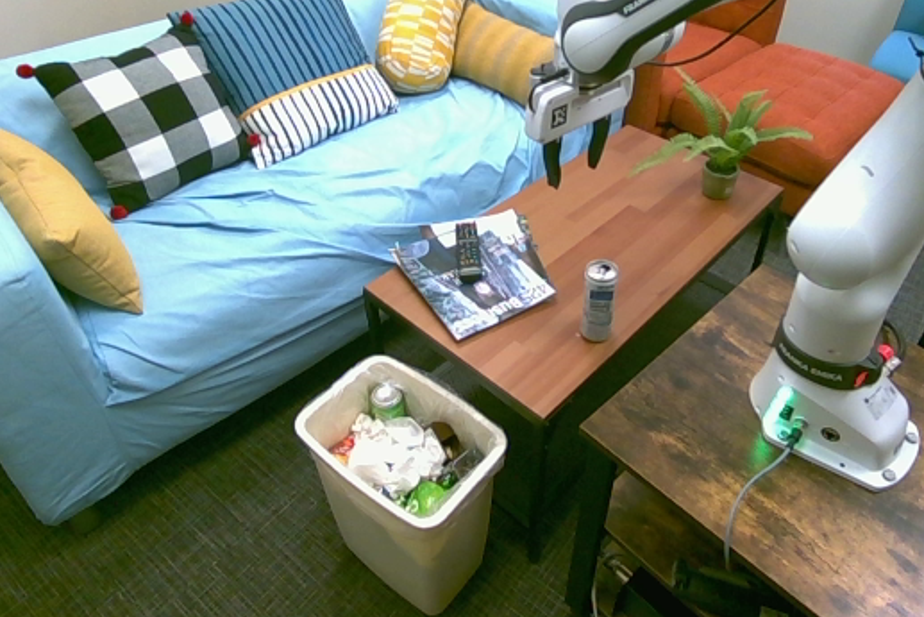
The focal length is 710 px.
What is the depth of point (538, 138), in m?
0.993
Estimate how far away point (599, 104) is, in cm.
105.0
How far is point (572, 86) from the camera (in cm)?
99.1
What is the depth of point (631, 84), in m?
1.076
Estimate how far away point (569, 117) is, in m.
1.014
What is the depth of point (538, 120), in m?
0.979
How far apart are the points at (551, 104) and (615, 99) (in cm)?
14.4
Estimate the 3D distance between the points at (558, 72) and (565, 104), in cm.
4.7
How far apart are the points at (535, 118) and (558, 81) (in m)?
0.062
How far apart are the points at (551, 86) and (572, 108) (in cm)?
5.2
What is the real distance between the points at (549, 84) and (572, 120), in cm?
7.4
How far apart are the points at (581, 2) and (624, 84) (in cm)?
19.1
